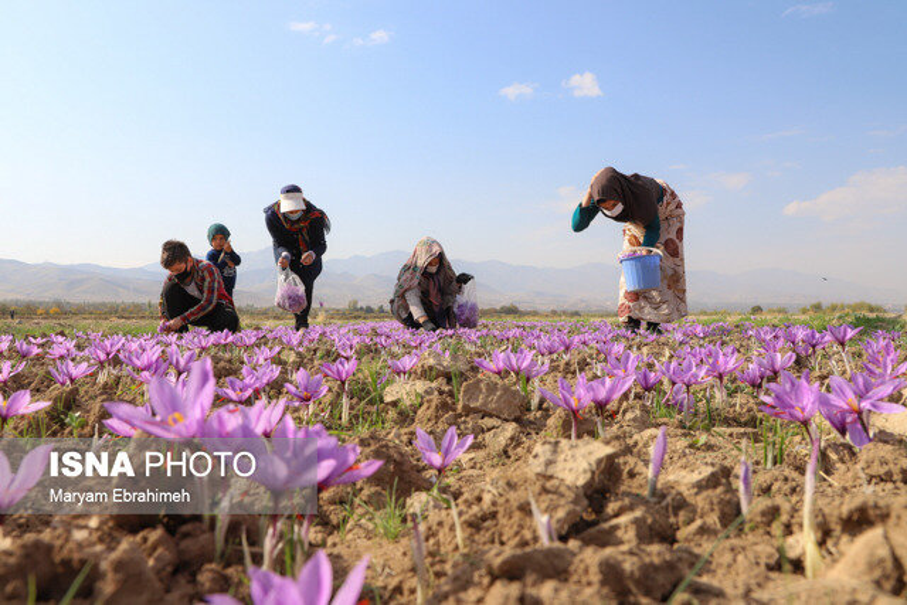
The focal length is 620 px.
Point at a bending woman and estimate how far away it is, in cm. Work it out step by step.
Position in the image: (642, 230)
Opposite edges: (614, 169), (669, 322)
Apparent size = sqrt((669 - 614)^2 + (322 - 169)^2) = 163 px
Real size ≈ 126.5 cm
Distance = focal length * real size / apparent size = 620 * 126.5 / 163 = 481.2 cm
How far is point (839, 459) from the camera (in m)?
1.754
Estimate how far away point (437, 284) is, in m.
6.138
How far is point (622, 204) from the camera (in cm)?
446.2
